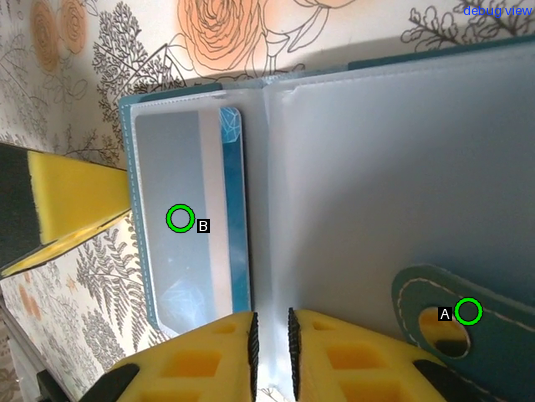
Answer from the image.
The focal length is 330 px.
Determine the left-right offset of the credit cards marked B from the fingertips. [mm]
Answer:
left by 32
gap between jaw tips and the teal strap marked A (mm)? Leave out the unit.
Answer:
52
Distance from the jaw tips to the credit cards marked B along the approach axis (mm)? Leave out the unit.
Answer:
31
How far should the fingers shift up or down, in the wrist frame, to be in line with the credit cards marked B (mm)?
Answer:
up by 18
